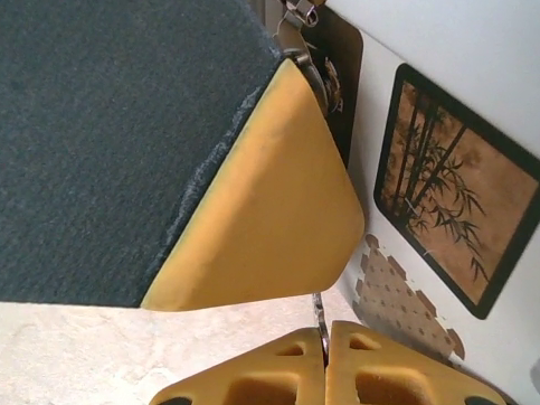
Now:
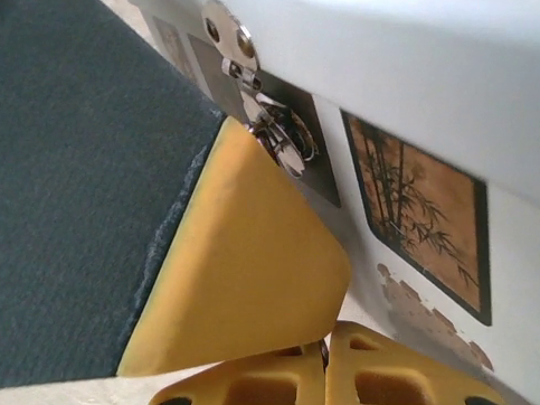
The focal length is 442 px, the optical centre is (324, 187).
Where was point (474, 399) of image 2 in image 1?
on the gripper
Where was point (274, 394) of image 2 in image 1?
moved
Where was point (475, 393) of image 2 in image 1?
on the gripper
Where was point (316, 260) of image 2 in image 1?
moved
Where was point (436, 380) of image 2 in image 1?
on the gripper
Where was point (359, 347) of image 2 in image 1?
on the gripper
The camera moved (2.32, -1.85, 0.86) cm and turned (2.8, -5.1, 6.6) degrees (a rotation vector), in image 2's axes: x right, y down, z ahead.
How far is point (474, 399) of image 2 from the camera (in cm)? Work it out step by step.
In image 1: it moves with the camera, so can't triangulate
Estimated depth ≈ 6.3 cm
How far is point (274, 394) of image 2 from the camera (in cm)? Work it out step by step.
In image 1: it moved, so can't triangulate
Estimated depth ≈ 7.4 cm
